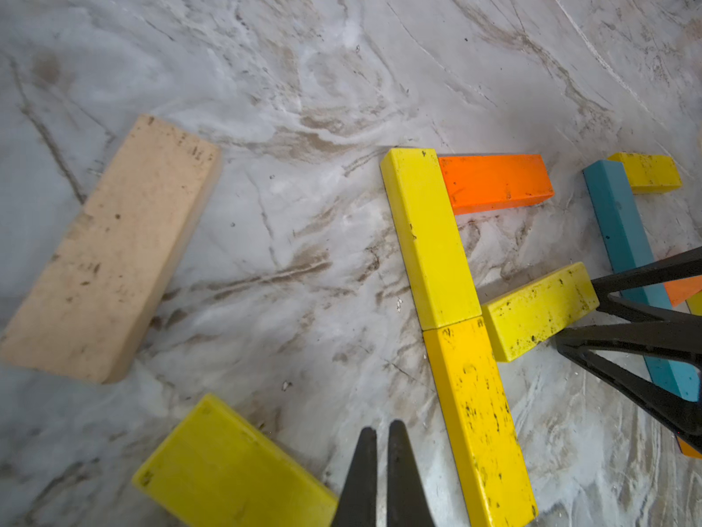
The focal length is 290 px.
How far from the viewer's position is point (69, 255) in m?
0.099

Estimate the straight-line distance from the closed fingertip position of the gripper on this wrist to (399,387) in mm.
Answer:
46

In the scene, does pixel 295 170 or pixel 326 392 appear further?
pixel 295 170

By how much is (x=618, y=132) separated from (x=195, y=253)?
0.369 m

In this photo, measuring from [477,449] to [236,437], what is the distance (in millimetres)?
100

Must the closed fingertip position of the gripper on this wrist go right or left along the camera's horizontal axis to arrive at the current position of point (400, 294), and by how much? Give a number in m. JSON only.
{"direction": "right", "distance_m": 0.018}

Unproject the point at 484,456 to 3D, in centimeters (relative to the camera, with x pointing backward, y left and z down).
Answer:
(-12.6, -6.0, 8.1)

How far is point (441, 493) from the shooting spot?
0.426ft

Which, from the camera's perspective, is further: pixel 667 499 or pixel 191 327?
pixel 667 499

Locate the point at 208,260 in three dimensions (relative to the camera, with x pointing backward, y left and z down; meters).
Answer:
(-0.125, 0.057, -0.001)

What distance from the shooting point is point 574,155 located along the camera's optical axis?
0.765 ft

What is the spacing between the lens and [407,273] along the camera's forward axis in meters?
0.150

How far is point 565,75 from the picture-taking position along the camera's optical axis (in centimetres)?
25.9

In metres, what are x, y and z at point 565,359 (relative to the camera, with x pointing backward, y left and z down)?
(-0.175, -0.136, 0.056)

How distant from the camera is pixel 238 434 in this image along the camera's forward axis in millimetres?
102

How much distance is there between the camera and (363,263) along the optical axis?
146 millimetres

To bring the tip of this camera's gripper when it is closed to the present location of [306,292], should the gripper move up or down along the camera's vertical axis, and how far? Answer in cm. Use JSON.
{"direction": "up", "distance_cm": 4.1}

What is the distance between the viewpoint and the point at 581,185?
0.226 meters

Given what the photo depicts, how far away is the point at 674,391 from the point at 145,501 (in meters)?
0.303

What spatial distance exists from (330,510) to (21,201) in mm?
148

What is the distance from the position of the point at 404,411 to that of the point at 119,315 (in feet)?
0.378

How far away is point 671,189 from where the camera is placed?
257 mm

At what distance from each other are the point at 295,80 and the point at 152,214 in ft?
0.322

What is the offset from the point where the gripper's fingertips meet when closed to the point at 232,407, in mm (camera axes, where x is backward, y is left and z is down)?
(-21, 51, -3)

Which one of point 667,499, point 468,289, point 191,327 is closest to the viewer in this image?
point 191,327

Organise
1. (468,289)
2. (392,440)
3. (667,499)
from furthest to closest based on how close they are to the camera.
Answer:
(667,499) > (468,289) > (392,440)

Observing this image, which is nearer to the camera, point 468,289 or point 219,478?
point 219,478
